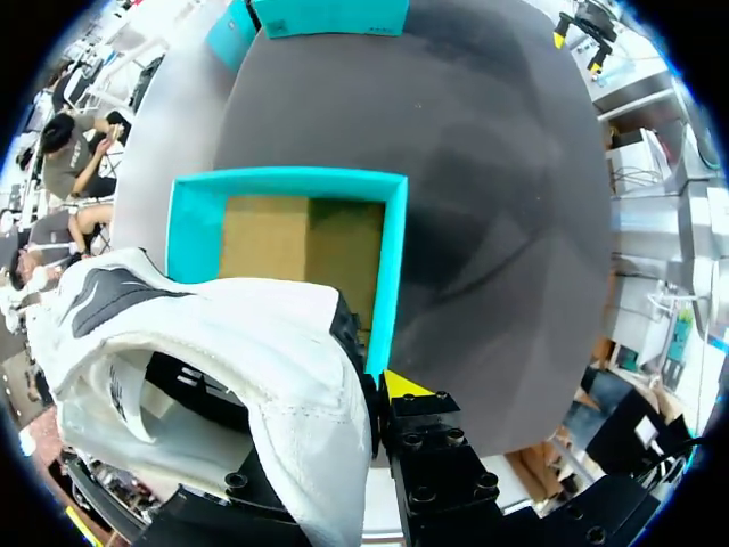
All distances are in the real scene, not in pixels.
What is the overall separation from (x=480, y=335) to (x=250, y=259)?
0.44m

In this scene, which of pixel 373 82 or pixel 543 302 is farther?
pixel 543 302

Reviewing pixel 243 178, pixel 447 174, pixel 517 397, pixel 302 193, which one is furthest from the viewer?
pixel 517 397

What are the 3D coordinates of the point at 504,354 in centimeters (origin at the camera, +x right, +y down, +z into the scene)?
(29.1, 15.6, 41.8)

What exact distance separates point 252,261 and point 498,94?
0.60 meters

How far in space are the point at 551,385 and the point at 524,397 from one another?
100 millimetres

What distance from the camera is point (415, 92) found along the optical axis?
343mm

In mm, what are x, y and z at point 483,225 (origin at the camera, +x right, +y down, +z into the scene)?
(213, -95, 381)

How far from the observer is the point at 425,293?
1.301 ft

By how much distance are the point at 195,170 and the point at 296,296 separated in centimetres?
43.7

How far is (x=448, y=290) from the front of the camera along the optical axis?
39.7cm

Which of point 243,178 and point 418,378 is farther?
point 418,378

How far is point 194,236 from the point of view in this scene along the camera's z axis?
11.57 inches

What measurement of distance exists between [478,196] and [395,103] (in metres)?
0.23

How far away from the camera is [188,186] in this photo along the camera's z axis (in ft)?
0.82

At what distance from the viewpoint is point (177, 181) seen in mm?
227

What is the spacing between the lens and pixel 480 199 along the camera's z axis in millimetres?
375

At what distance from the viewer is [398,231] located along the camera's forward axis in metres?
0.24

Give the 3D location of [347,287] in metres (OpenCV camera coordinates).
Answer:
(-0.024, 0.014, 0.386)

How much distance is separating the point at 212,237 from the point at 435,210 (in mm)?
376

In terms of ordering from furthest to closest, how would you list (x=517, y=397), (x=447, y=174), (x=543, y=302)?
(x=517, y=397) > (x=543, y=302) > (x=447, y=174)

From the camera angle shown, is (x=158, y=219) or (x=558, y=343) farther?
(x=558, y=343)

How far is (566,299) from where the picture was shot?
405mm
